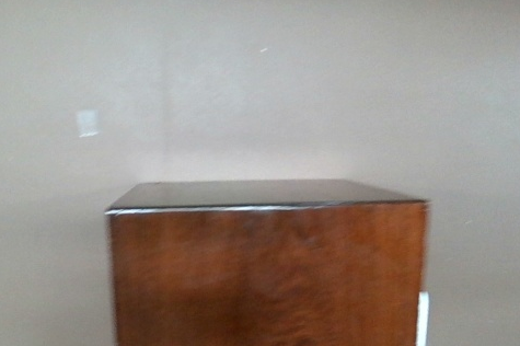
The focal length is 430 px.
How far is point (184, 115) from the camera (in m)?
0.522
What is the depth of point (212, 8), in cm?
50.2
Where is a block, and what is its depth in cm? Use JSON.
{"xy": [247, 283], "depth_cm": 34.2}
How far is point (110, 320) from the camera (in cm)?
56.0
